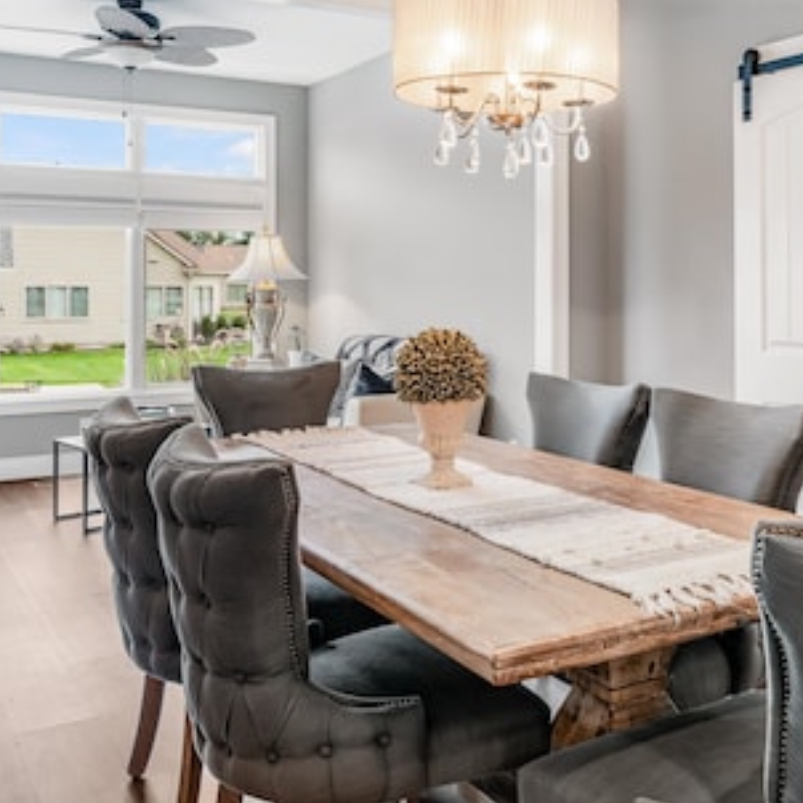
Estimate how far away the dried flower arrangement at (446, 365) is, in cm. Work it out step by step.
Edges: (393, 369), (489, 369)
Real size ≈ 23.5 cm
Size in pixels = 489 - 393 = 96 px
Focal length ≈ 1010 px
Distance = focal length · real size / size in pixels = 1010 · 23.5 / 96 = 247.2 cm
